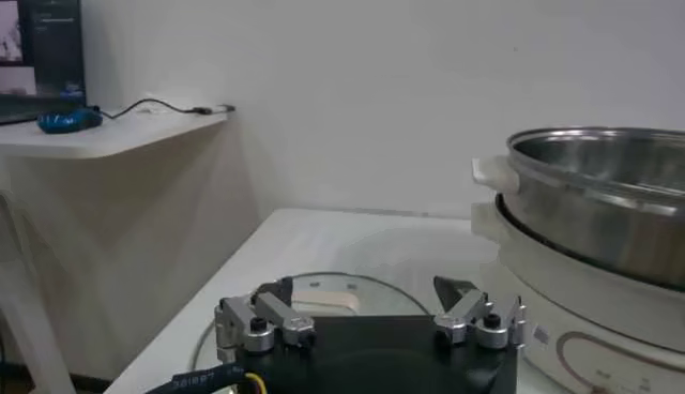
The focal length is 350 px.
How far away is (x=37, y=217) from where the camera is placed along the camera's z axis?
100.7 cm

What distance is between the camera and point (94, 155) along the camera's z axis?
462 mm

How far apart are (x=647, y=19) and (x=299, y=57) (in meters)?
0.581

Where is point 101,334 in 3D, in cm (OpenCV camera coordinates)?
(-80.0, 43.8, 113.7)

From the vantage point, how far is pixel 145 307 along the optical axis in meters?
1.043

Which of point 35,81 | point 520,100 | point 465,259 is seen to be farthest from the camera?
point 35,81

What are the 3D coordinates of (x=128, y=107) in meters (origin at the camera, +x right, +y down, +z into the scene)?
(-0.468, -0.200, 0.751)

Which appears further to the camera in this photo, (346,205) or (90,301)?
(90,301)

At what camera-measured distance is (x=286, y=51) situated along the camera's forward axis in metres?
0.690

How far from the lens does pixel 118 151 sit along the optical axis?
0.482m

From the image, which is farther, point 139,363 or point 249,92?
point 249,92

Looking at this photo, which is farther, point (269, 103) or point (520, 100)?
point (269, 103)

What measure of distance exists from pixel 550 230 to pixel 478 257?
28.9cm

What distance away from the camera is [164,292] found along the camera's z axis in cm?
100.2

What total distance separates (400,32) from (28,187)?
1.076 metres

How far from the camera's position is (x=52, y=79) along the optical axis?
0.768 meters

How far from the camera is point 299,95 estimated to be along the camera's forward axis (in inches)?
28.16

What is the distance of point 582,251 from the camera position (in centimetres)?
28.8

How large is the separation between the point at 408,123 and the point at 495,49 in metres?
0.195

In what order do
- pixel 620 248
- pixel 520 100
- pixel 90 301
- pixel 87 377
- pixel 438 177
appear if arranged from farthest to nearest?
pixel 87 377 → pixel 90 301 → pixel 438 177 → pixel 520 100 → pixel 620 248

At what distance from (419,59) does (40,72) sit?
0.822 metres

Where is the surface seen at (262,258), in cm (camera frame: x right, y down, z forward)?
(-14.0, 9.8, 59.1)

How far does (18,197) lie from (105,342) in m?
0.518
